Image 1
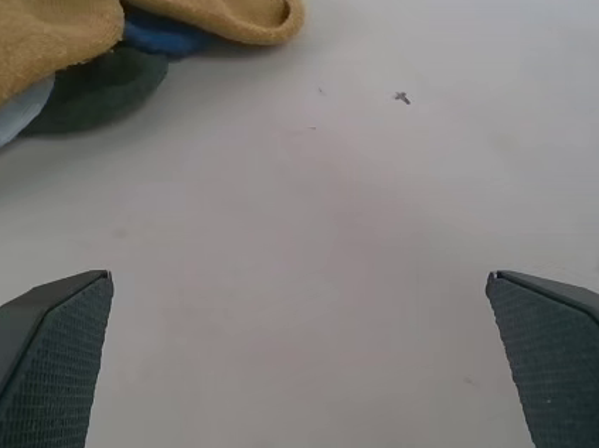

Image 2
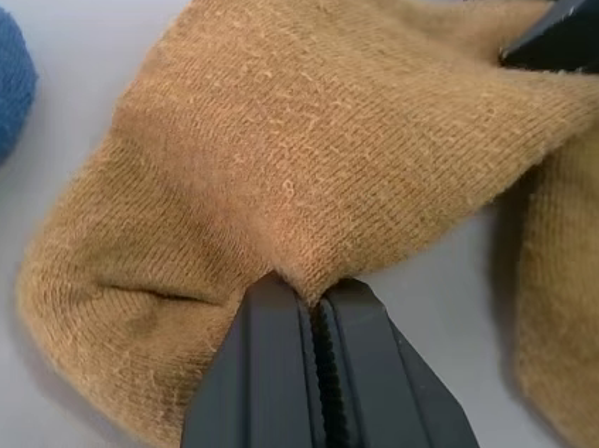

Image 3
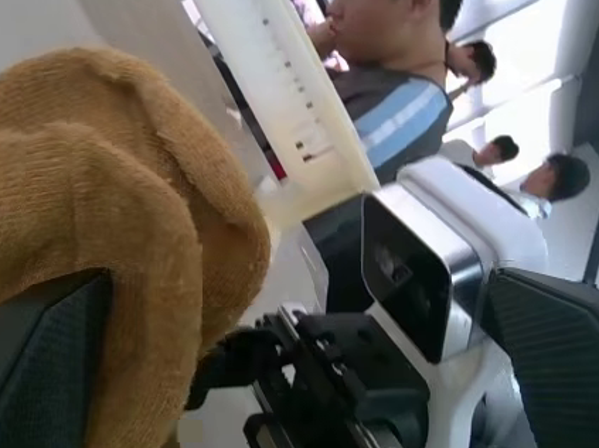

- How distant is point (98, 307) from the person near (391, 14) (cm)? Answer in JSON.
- {"result_cm": 90.5}
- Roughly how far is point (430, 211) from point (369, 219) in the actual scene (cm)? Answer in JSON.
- {"result_cm": 2.2}
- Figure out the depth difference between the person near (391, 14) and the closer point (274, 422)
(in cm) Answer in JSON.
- {"result_cm": 72.7}
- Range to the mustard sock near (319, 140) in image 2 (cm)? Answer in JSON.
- {"result_cm": 9.3}
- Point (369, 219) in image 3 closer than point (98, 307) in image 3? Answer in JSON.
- {"result": false}
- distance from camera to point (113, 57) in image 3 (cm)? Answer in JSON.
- {"result_cm": 10.6}
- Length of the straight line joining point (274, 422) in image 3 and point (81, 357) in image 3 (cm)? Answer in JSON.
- {"result_cm": 11.0}
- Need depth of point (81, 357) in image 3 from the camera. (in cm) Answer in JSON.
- {"result_cm": 8.2}
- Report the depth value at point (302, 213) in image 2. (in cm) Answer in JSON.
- {"result_cm": 8.8}
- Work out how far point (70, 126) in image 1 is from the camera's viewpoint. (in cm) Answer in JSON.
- {"result_cm": 20.4}
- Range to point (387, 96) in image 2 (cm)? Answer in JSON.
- {"result_cm": 9.7}
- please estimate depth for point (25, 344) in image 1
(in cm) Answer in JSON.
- {"result_cm": 6.7}
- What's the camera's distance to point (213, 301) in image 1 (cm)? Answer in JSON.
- {"result_cm": 17.1}
